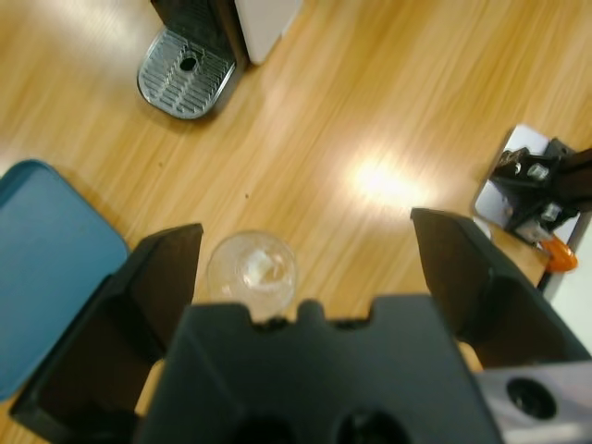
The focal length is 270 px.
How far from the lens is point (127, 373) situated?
0.077 meters

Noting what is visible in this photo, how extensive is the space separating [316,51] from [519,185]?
0.255m

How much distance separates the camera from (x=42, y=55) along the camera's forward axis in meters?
0.292

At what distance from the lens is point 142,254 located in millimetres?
85

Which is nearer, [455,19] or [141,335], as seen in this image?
[141,335]

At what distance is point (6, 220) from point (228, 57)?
0.964ft

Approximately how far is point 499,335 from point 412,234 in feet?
0.775

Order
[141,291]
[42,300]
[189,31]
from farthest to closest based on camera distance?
[42,300] → [189,31] → [141,291]

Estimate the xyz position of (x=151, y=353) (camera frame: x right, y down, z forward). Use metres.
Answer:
(-0.048, 0.036, 0.086)

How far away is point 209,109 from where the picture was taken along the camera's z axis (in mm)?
273

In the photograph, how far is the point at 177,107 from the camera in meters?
0.272

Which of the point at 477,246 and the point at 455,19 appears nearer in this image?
the point at 477,246

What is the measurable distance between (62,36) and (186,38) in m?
0.156

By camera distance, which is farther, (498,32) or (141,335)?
(498,32)

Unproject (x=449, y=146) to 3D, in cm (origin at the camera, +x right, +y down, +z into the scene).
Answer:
(16.2, -10.3, 30.2)

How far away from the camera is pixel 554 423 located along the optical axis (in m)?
0.041

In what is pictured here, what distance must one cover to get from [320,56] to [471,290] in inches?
12.17

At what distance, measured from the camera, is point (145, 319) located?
7.9cm

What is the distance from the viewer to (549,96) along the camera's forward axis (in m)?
0.305

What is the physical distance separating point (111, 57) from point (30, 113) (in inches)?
4.28

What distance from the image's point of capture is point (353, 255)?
29.9 cm

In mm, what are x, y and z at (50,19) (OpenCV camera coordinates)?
(-286, -249, 292)

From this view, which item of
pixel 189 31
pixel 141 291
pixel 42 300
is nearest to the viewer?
pixel 141 291
